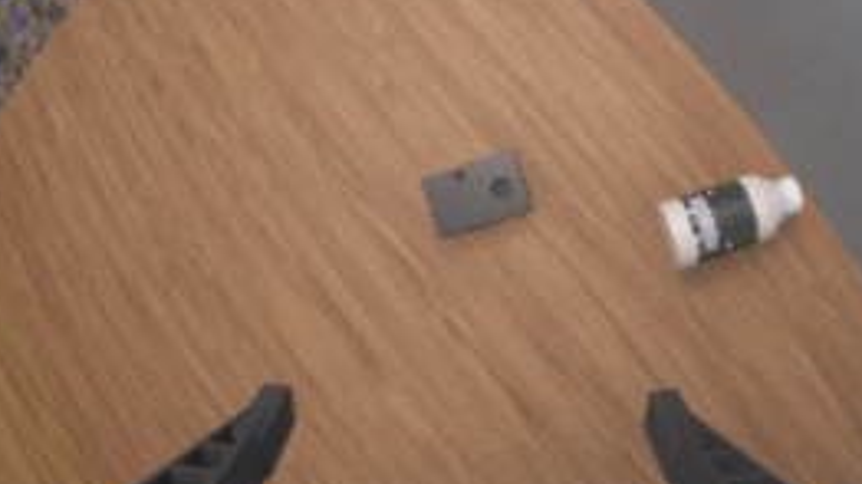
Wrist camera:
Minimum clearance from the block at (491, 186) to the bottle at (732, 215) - 0.104 m
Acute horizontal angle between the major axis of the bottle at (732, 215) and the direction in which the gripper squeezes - 19°
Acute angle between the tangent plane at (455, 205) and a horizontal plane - 0°
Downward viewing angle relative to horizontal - 75°
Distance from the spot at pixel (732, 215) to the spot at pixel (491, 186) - 0.198 m
